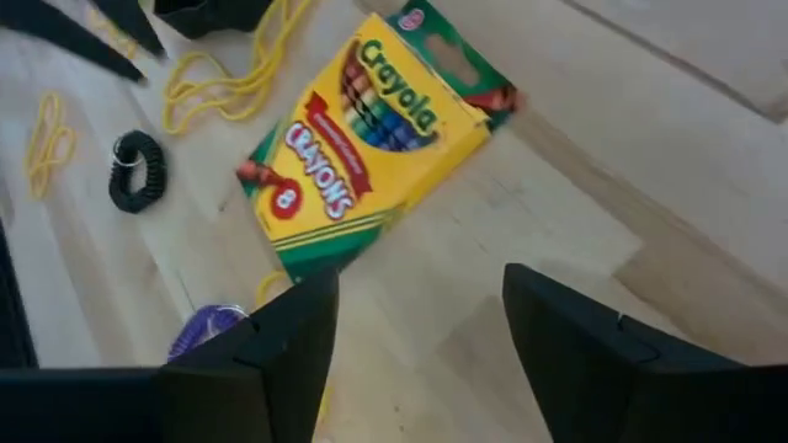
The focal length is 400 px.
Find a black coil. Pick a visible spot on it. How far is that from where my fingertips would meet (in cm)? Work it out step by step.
Where the fingertips would meet: at (431, 288), depth: about 10.9 cm
Black coil: at (136, 145), depth: about 23.9 cm
Forward = object depth - fingertip depth = 23.9 - 10.9 = 13.0 cm
Right of the fingertips: about -16.4 cm
Down from the fingertips: about -6.3 cm
Distance = sqrt(forward^2 + right^2 + down^2) = sqrt(13.0^2 + (-16.4)^2 + (-6.3)^2) = 21.9 cm
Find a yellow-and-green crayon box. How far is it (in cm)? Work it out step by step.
Position in the image: (382, 128)
Opposite edges: (270, 238), (463, 41)
Size in the image = sqrt((463 - 270)^2 + (238 - 41)^2) = 276 px
Actual size: about 11.4 cm
Distance = focal length * actual size / size in the image = 400 * 11.4 / 276 = 16.5 cm
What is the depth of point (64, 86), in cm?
31.5
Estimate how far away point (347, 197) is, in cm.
16.3
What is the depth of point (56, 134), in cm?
31.0
